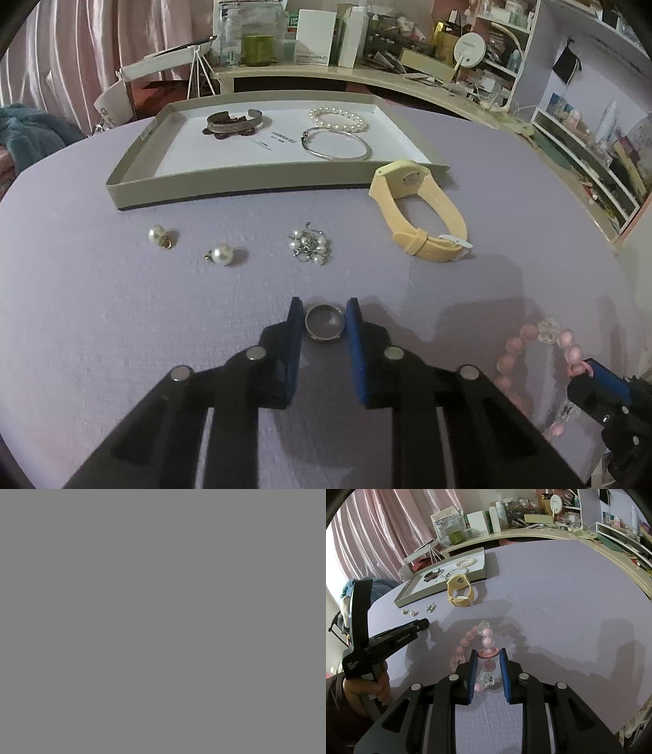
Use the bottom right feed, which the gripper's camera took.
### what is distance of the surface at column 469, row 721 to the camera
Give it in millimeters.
109 millimeters

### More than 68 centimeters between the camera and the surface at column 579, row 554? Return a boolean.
false

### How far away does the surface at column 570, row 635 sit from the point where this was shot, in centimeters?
14.5 centimeters

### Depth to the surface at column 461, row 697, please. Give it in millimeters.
62 millimeters

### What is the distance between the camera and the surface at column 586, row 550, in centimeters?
29.3 centimeters

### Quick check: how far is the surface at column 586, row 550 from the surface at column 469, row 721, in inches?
21.7 inches

